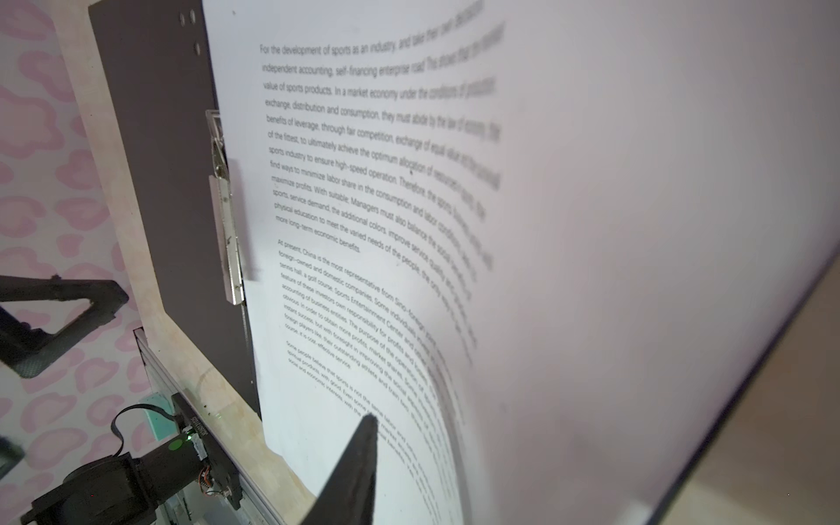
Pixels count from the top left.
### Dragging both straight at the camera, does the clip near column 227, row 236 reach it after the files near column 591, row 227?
yes

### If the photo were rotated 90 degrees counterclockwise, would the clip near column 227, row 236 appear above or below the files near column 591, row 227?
below

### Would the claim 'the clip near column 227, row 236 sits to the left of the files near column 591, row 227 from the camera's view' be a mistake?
no

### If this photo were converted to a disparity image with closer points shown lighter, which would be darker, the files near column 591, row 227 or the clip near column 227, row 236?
the clip

